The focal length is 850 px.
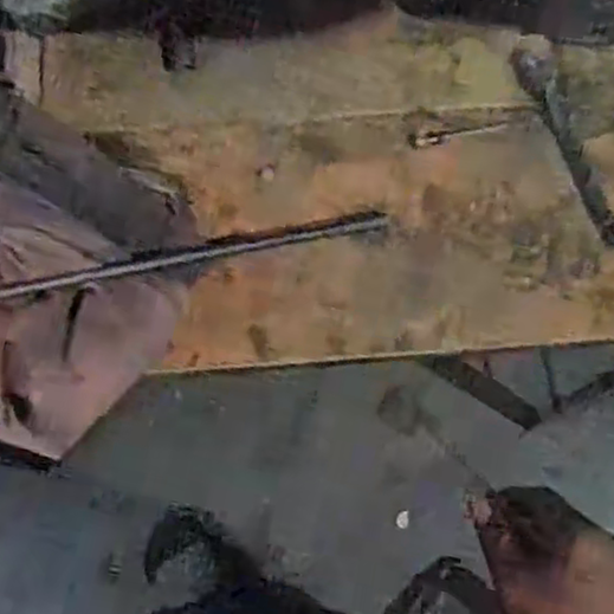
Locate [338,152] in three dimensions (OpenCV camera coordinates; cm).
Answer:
(2.5, -12.0, 65.4)

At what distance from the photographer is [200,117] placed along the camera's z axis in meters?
0.653

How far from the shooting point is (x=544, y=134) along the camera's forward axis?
64.8 centimetres

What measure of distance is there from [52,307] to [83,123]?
14.7cm

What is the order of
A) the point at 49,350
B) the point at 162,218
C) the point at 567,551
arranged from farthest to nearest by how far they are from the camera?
the point at 162,218 → the point at 49,350 → the point at 567,551

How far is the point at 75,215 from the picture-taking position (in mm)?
617

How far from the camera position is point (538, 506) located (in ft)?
1.692

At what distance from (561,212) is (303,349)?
0.717ft

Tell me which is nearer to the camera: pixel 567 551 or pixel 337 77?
pixel 567 551

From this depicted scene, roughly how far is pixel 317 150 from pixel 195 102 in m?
0.102

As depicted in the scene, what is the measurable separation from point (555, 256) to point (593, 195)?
0.056 m

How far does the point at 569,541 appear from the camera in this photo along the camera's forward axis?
0.493 m

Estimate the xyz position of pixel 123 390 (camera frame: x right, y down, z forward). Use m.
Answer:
(-0.128, 0.059, 0.590)

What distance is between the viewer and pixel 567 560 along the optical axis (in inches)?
19.02

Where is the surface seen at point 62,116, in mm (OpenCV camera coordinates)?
(-183, -142, 629)

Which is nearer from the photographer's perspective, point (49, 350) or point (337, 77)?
point (49, 350)

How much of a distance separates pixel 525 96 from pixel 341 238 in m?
0.183

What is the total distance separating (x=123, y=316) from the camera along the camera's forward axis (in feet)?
1.964

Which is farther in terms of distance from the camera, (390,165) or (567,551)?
(390,165)

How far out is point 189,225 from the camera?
632 mm

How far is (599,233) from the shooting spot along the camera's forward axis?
628 mm

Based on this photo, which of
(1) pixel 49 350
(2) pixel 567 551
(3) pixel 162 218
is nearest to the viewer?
(2) pixel 567 551

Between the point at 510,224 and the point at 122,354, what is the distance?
0.301 meters
